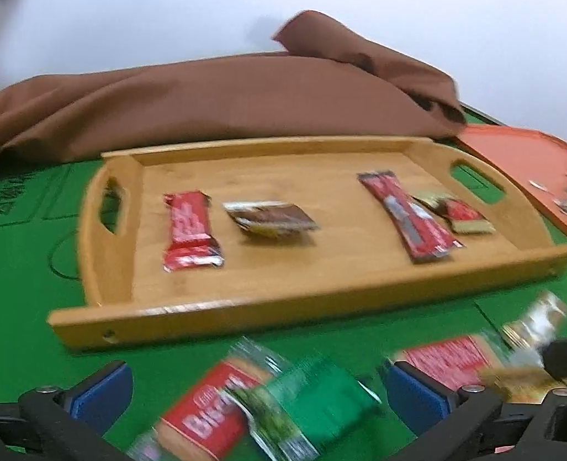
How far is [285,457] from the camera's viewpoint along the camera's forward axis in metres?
0.154

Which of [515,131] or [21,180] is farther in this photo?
[515,131]

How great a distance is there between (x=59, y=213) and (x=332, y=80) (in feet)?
1.371

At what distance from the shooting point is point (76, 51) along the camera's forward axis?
839mm

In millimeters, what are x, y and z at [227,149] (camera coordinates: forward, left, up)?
(425, 58, 86)

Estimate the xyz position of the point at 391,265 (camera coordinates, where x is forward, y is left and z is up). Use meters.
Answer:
(0.280, -0.075, -0.023)

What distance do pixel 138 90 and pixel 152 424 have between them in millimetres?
396

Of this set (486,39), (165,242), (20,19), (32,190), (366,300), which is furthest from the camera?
(486,39)

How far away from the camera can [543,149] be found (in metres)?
0.584

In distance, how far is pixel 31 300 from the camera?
240mm

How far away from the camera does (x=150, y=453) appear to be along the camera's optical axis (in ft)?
0.517

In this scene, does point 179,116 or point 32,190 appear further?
point 179,116

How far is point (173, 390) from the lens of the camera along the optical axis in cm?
19.2

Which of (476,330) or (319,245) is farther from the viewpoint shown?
(319,245)

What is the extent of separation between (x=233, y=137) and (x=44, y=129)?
224 mm

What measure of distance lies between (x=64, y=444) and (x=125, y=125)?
44.2 centimetres

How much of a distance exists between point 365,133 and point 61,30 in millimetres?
783

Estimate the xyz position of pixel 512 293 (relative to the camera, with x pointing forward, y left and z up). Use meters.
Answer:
(0.271, -0.171, -0.043)

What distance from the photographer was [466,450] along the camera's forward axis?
0.068 metres

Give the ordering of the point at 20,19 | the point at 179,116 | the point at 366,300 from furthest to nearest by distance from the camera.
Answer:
the point at 20,19 → the point at 179,116 → the point at 366,300

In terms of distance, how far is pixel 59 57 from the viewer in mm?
833

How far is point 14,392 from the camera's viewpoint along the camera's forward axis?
176 millimetres

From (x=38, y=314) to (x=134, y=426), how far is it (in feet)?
0.370
